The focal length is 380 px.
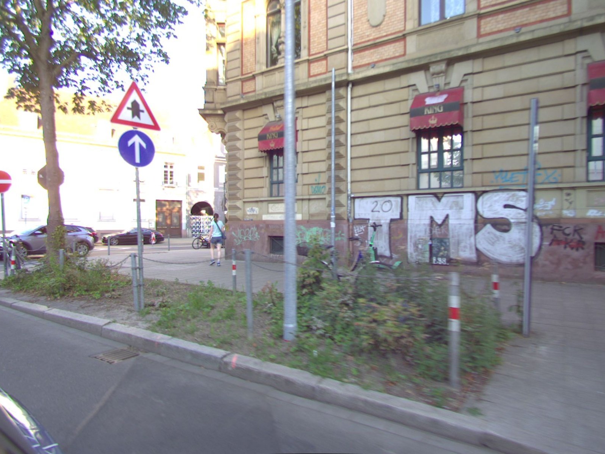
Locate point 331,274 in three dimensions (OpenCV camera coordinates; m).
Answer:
(0.43, 0.67, 5.48)

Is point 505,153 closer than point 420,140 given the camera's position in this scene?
Yes

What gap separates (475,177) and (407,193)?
1.59m

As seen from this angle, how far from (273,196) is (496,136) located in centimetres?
653

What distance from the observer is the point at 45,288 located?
7929 mm

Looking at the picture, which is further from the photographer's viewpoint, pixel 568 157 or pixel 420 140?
pixel 420 140

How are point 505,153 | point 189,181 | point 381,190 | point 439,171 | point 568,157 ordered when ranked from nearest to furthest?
point 568,157, point 505,153, point 439,171, point 381,190, point 189,181

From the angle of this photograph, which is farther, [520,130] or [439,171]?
[439,171]

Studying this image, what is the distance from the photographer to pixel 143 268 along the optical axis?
452 inches

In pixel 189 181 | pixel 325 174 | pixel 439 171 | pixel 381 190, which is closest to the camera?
pixel 439 171

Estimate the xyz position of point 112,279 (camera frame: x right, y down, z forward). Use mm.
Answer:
(-4044, 1091, 8259)

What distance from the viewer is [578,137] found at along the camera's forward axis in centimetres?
740

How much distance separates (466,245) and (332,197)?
3.59m

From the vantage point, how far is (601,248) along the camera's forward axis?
7.31m

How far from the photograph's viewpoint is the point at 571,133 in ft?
24.6

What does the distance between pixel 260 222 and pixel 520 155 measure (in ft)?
24.2

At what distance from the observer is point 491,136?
27.4 feet

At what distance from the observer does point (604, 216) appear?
7111mm

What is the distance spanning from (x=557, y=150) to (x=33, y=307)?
10.4 metres

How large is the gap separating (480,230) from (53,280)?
9066mm

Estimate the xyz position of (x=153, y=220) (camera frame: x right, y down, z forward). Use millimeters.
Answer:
(-14141, -658, 36512)

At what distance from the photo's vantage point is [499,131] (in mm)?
8227

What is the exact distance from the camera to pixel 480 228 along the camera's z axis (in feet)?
27.5
